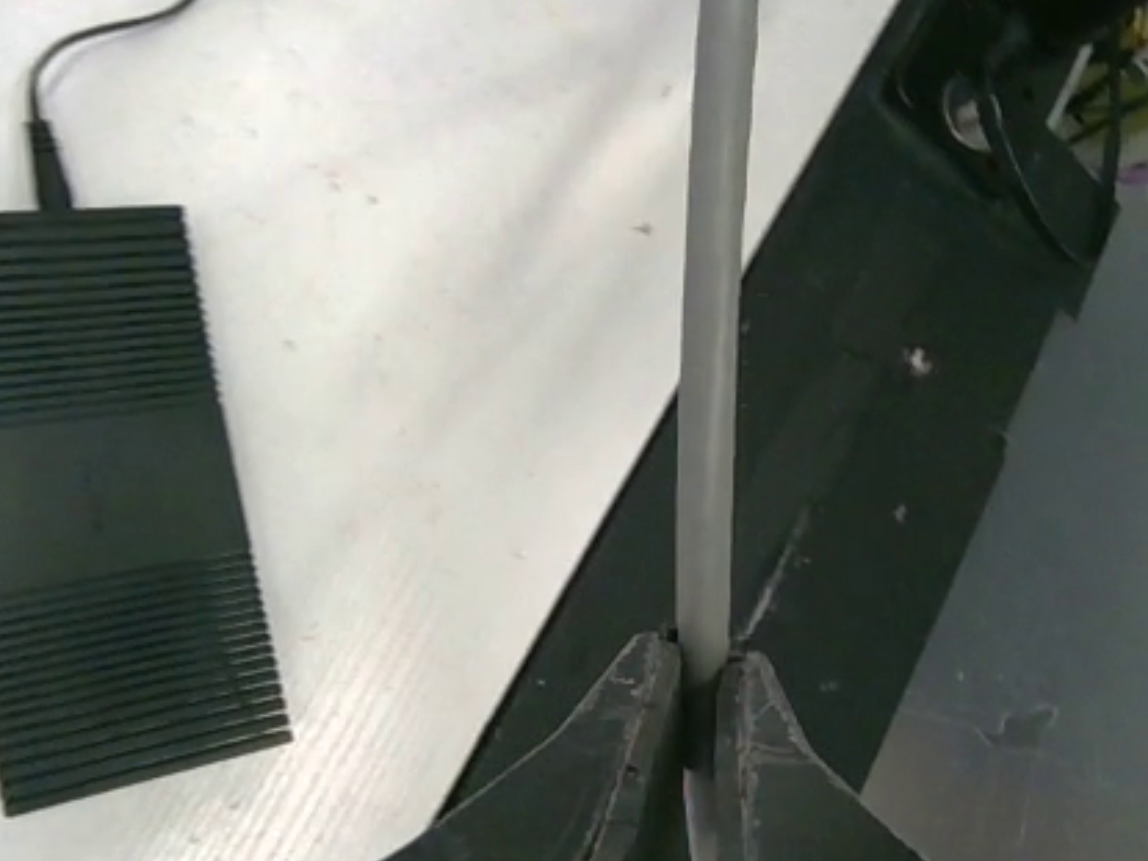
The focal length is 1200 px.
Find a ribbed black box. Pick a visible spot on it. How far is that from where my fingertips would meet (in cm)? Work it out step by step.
Where the fingertips would meet: at (701, 669), depth ~ 14.9 cm
Ribbed black box: at (45, 297), depth ~ 28.2 cm
Ahead = object depth - fingertip depth = 28.2 - 14.9 = 13.3 cm
Right of the fingertips ~ -16.0 cm
Down from the fingertips ~ -7.3 cm
Distance = sqrt(ahead**2 + right**2 + down**2) = sqrt(13.3**2 + (-16.0)**2 + (-7.3)**2) = 22.0 cm
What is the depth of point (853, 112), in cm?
45.1
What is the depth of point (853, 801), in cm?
9.4
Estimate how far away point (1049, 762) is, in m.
0.483
